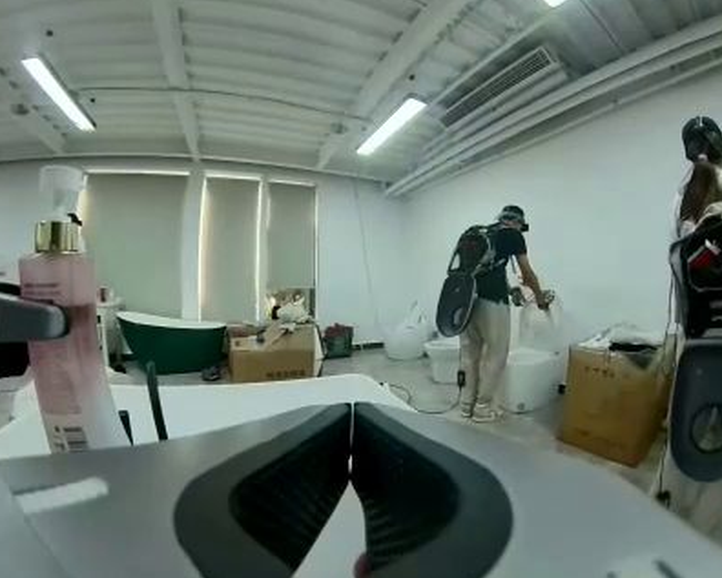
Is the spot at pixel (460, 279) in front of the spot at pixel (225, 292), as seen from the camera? Yes.
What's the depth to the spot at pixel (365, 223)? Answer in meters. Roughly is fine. 4.3 m.
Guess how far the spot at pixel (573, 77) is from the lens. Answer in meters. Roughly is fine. 1.6 m.
